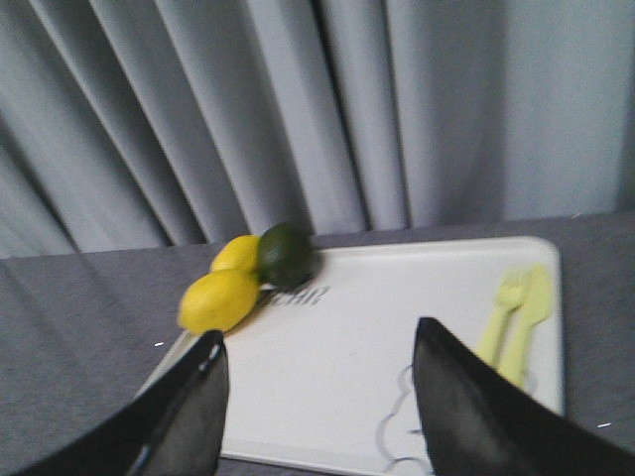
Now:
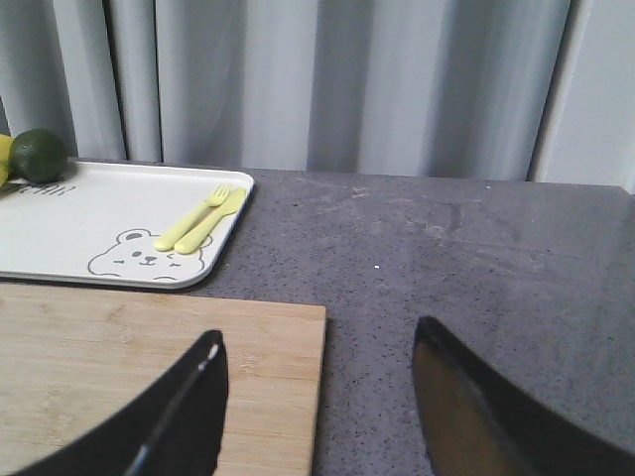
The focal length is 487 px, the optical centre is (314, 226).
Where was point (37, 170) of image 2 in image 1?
[287, 277]
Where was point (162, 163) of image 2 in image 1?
[412, 229]
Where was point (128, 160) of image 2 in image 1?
[371, 230]
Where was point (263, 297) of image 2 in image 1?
out of view
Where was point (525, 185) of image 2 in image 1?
out of view
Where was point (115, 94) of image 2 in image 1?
[347, 161]
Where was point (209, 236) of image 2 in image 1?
[528, 371]
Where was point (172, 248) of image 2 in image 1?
hidden
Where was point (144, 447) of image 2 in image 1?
on the gripper
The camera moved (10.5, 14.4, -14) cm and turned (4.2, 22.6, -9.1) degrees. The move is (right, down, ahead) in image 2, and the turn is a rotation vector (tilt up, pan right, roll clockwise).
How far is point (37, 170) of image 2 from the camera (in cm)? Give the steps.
Match in image 1: (287, 277)
Lens distortion: small
Corrected for the turn = (287, 277) rotated by (-4.2, -22.6, 9.1) degrees = (66, 299)
Shift in y = 299 - 170 = 129 px
Pixels from centre = 299 - 226 = 73 px
Depth = (focal length * move down - pixels from centre * move ahead) / shift = (487 * 14.4 - 73 * (-14)) / 129 = (7012.8 - (-1022)) / 129 = 8034.8 / 129 = 62.3 cm
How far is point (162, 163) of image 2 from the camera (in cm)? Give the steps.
Match in image 1: (412, 229)
Lens distortion: small
Corrected for the turn = (412, 229) rotated by (-4.2, -22.6, 9.1) degrees = (213, 265)
Shift in y = 265 - 163 = 102 px
Pixels from centre = 265 - 226 = 39 px
Depth = (focal length * move down - pixels from centre * move ahead) / shift = (487 * 14.4 - 39 * (-14)) / 102 = (7012.8 - (-546)) / 102 = 7558.8 / 102 = 74.1 cm
